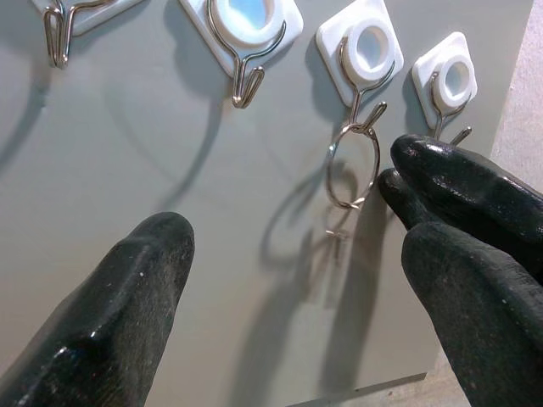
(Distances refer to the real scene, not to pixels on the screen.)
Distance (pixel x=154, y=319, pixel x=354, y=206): 13.1 centimetres
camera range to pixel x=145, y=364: 7.0 centimetres
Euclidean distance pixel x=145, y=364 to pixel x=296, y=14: 13.8 centimetres
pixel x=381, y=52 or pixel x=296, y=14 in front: pixel x=296, y=14
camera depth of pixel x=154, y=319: 7.2 centimetres
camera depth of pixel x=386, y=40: 16.4 centimetres
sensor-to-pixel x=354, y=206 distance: 18.2 centimetres
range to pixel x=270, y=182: 15.7 centimetres
